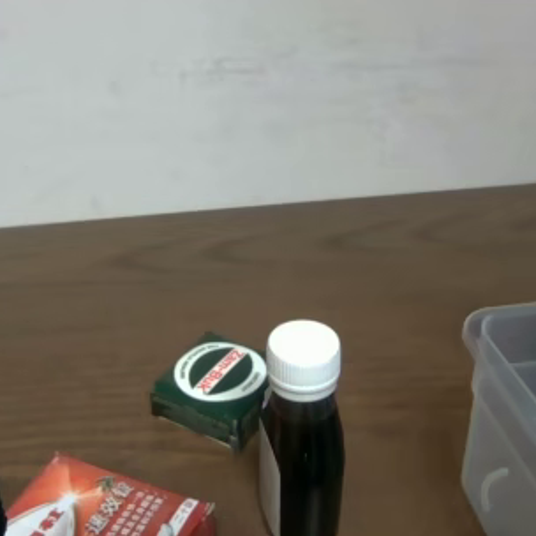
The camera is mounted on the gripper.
Does the white cap near (302, 349) measure wider than 0.051 metres across?
no
Please compare the bottle near (302, 434) and the small green box near (208, 392) and say which is nearer to the camera.
the bottle
